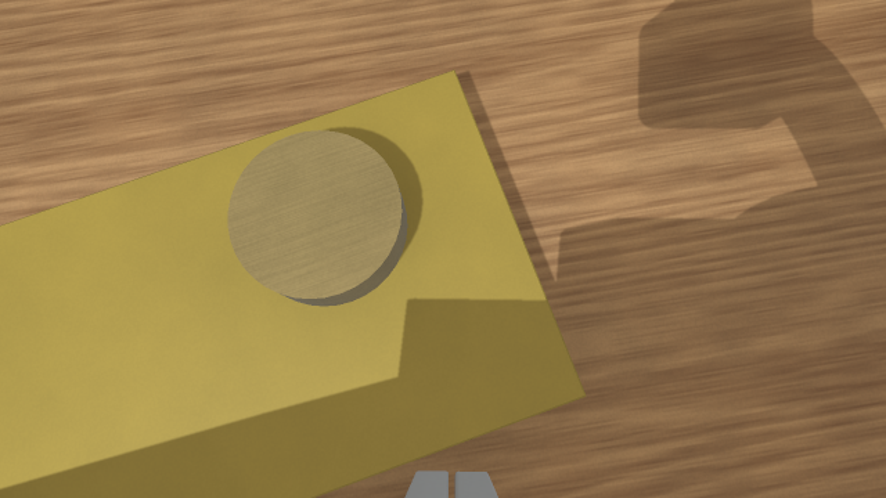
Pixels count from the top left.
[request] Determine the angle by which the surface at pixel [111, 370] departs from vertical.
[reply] 90°
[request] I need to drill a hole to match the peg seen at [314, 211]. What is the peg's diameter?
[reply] 5cm
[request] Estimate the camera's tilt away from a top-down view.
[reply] 13°
